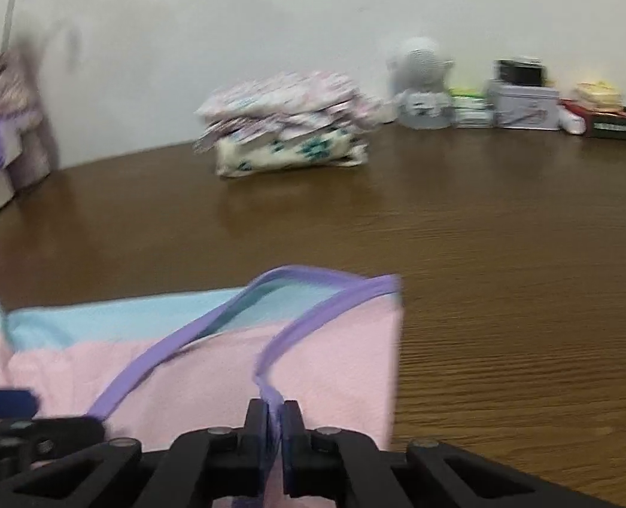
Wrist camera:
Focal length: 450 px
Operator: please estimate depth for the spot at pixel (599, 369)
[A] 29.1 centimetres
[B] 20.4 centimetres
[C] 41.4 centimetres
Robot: B
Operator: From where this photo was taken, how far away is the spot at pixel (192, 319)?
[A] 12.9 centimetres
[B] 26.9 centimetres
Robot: B
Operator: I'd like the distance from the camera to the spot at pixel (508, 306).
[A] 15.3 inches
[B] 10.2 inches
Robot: B
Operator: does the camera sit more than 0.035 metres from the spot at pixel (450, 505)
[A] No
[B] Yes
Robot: B
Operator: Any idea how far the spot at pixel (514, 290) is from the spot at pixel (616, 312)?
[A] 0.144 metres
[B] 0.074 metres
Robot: B
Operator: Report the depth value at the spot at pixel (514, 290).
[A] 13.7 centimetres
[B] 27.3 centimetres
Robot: B
